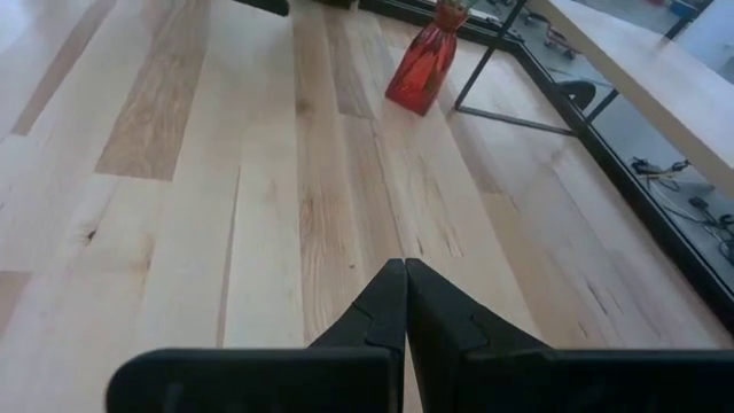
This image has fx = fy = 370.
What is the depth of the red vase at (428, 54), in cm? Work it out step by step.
True size ≈ 4.8 cm
Endpoints: (410, 45), (450, 66)
Apparent size = √((450 − 410)² + (66 − 45)²) = 45 px
Depth = focal length × true size ÷ apparent size = 370 × 4.8 ÷ 45 = 39.5 cm
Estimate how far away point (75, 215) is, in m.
0.22
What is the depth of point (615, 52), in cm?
28.9
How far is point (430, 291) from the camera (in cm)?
8.2
